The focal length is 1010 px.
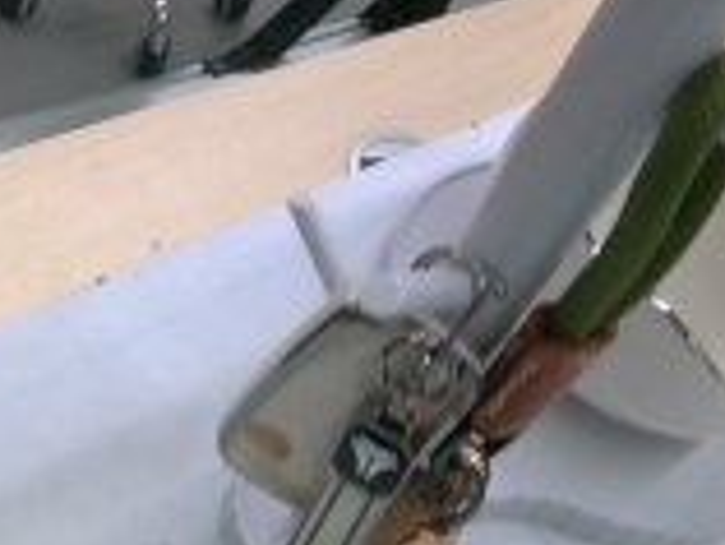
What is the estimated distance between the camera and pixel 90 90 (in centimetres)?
131.6

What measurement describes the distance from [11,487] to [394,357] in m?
0.142

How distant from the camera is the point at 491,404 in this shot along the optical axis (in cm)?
21.6

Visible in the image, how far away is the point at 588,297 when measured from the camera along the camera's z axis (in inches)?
7.52

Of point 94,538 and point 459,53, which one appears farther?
point 459,53

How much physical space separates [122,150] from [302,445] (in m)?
0.217

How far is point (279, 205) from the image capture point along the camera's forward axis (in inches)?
15.60

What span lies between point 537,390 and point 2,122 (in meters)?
1.154

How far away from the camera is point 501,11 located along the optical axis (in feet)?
1.887

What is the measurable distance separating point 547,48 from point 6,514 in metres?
0.395

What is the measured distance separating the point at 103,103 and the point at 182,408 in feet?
3.473

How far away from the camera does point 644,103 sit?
0.166 metres

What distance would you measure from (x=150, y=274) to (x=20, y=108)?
3.277 feet

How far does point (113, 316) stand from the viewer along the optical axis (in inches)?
13.20

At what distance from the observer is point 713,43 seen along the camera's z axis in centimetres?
15.9

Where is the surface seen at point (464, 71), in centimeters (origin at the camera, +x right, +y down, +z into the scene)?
(5.1, -10.4, 51.9)

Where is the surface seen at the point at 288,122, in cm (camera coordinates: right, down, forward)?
(-3.5, -6.8, 45.2)

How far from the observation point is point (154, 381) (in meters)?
0.325

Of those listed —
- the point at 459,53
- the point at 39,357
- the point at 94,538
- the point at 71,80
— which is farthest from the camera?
the point at 71,80

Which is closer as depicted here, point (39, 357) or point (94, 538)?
point (94, 538)

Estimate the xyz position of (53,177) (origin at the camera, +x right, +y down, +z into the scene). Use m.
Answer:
(-0.123, -0.037, 0.387)

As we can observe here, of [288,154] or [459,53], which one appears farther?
[459,53]

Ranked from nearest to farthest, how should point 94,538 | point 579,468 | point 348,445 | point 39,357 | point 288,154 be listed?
point 348,445, point 94,538, point 39,357, point 579,468, point 288,154
